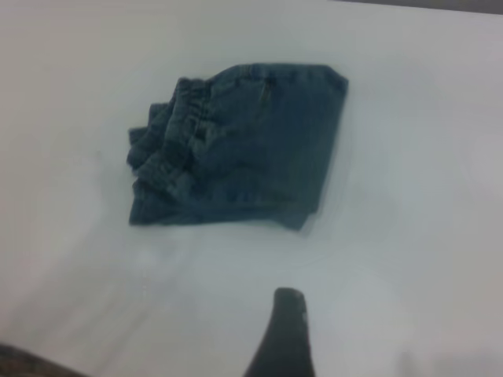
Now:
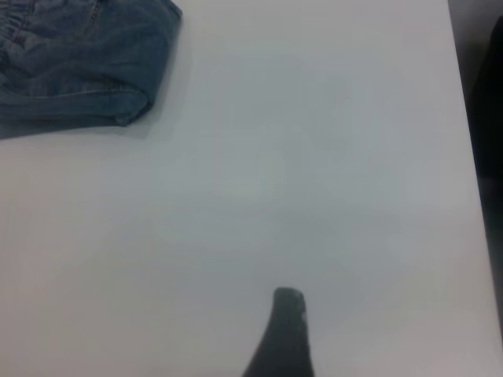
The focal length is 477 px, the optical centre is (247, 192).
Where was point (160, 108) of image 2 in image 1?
[322, 203]
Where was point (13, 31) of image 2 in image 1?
[195, 122]
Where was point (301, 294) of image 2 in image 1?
out of view
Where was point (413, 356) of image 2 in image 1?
out of view
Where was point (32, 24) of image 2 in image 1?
[210, 112]
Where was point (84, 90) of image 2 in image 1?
[257, 200]
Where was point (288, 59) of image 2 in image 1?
[458, 146]
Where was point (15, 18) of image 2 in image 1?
[195, 106]
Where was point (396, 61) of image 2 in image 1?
out of view
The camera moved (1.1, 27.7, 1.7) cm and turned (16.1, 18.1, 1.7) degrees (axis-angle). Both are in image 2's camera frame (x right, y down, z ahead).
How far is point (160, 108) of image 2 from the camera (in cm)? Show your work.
Same point in image 1: (322, 203)
Lens distortion: small
With the camera's turn undone = (322, 203) rotated by (-16.1, -18.1, -1.7) degrees = (171, 343)
Disparity in y = 343 - 108 = 235 px
Pixels from centre = 343 - 192 = 151 px
Depth = (focal length * move down - pixels from centre * move ahead) / disparity = (477 * 27.7 - 151 * 1.7) / 235 = (13212.9 - 256.7) / 235 = 12956.2 / 235 = 55.1 cm
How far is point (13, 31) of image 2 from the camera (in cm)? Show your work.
Same point in image 1: (195, 122)
Lens distortion: small
With the camera's turn undone = (195, 122) rotated by (-16.1, -18.1, -1.7) degrees = (30, 262)
Disparity in y = 262 - 31 = 231 px
Pixels from centre = 262 - 192 = 70 px
Depth = (focal length * move down - pixels from centre * move ahead) / disparity = (477 * 27.7 - 70 * 1.7) / 231 = (13212.9 - 119) / 231 = 13093.9 / 231 = 56.7 cm
